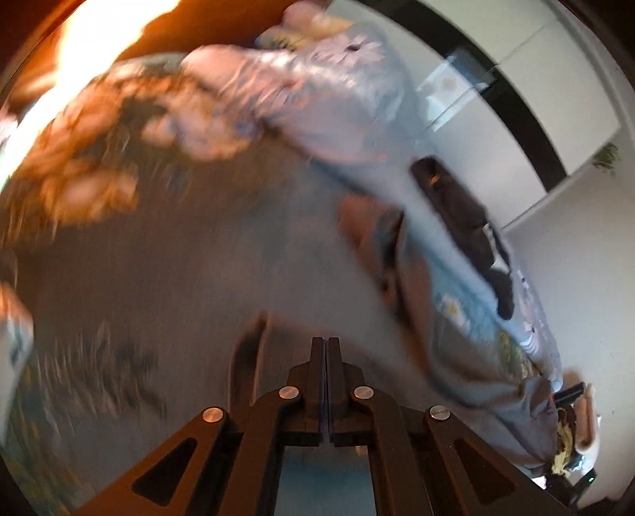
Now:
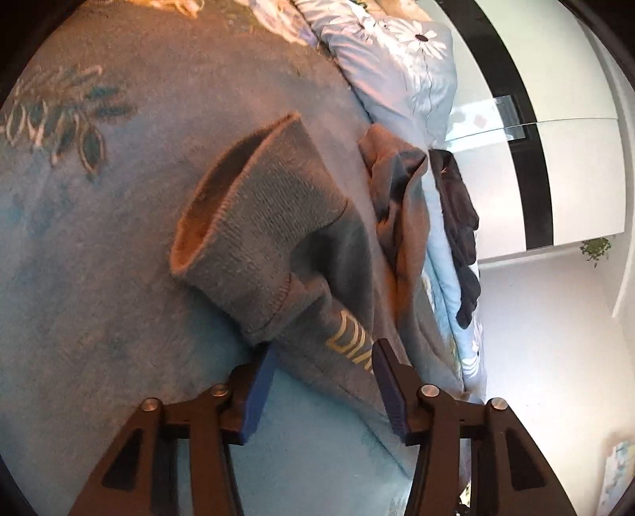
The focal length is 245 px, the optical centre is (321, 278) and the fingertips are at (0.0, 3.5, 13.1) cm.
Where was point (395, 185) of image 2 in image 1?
[385, 254]
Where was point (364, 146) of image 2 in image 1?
[345, 226]
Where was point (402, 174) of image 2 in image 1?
[387, 239]
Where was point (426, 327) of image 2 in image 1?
[459, 357]
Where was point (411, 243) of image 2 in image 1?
[415, 308]
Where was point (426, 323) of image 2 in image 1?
[459, 352]
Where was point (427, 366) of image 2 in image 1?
[465, 395]
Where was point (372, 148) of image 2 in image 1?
[352, 225]
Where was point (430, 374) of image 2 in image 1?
[472, 399]
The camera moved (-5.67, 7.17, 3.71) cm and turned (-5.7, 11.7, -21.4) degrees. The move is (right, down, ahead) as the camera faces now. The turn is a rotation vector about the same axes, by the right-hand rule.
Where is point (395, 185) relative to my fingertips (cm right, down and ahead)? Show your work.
Match in image 1: (385, 254)
Lens distortion: too large to triangulate
Depth ~ 26.4 cm
Right of the camera ~ 8.7 cm
Down from the camera ~ -10.9 cm
Offset = (right, down, depth) - fingertips = (8.7, -10.9, 26.4) - (0.0, 3.5, 13.1) = (8.7, -14.4, 13.3) cm
Between the fingers? no
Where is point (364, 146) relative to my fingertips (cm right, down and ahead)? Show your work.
Match in image 1: (345, 226)
Lens distortion: too large to triangulate
Depth ~ 27.0 cm
Right of the camera ~ 5.3 cm
Down from the camera ~ -16.5 cm
Offset = (right, down, depth) - fingertips = (5.3, -16.5, 27.0) - (0.0, 3.5, 13.1) = (5.3, -20.0, 13.9) cm
Between the fingers? no
